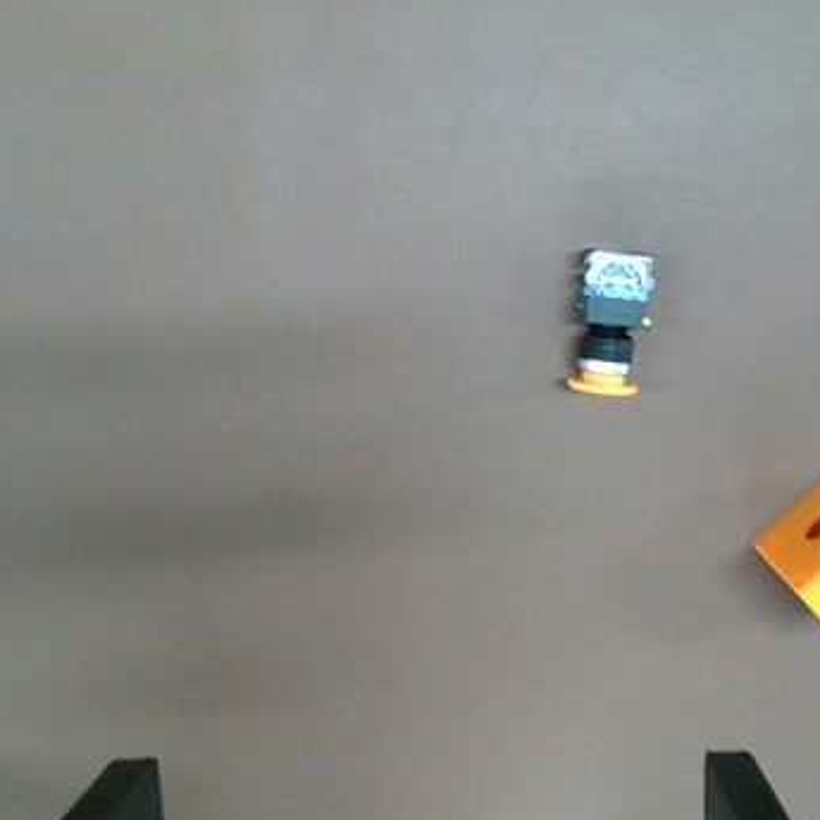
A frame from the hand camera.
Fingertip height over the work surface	37.1 centimetres
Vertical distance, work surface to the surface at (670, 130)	0.0 centimetres
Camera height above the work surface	51.5 centimetres
